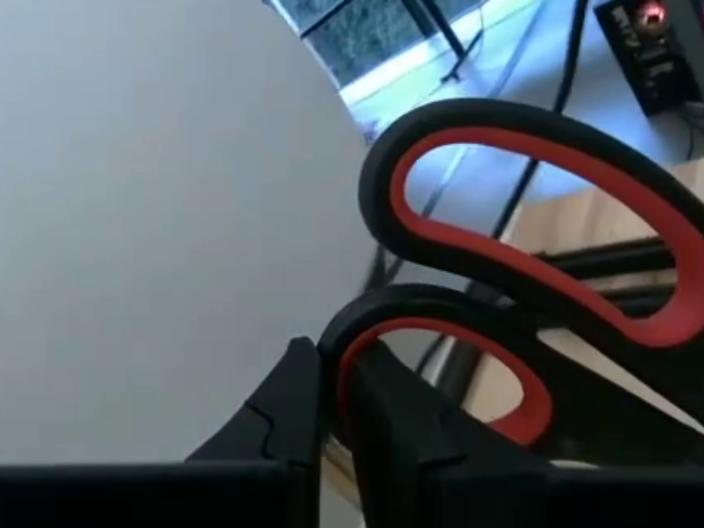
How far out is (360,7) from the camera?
3528 millimetres

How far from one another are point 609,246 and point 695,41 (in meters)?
1.447

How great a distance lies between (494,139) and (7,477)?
0.294ft

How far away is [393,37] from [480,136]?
379.2 cm

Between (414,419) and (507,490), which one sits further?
(414,419)

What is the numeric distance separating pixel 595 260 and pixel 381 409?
1.440ft

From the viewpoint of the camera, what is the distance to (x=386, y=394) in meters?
0.079

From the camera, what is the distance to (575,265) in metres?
0.477

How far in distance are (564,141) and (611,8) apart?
239.0 centimetres

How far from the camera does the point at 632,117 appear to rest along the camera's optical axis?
7.540 feet

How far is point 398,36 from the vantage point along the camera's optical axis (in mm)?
3568

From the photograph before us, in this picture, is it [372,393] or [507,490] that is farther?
[372,393]

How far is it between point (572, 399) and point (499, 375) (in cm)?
36.8

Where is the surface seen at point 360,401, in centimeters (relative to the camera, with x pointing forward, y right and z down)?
(8.4, 0.1, 2.2)

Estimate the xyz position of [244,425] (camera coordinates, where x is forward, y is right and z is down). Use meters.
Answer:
(0.068, -0.014, 0.021)

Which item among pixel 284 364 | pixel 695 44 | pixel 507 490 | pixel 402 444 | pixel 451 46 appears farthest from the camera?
pixel 451 46

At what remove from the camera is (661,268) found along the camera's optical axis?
43.2cm

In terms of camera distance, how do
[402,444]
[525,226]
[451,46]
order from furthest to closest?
[451,46], [525,226], [402,444]

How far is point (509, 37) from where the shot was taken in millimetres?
3454

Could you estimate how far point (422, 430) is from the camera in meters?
0.068

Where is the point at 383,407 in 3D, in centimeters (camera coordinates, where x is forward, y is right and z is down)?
(7.5, 0.4, 2.0)

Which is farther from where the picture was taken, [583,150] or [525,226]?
[525,226]

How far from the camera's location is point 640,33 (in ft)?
6.810
